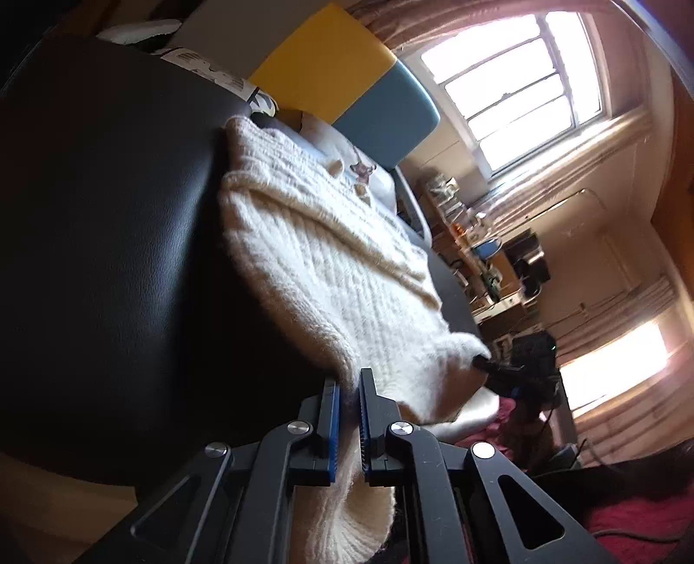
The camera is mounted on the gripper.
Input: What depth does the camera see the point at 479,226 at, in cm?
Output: 151.2 cm from the camera.
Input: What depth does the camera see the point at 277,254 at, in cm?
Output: 17.3 cm from the camera.
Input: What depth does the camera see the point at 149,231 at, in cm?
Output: 15.7 cm from the camera.
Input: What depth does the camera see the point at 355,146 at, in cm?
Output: 90.0 cm from the camera.
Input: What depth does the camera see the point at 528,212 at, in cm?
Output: 156.1 cm from the camera.
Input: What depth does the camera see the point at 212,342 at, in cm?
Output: 16.9 cm from the camera.
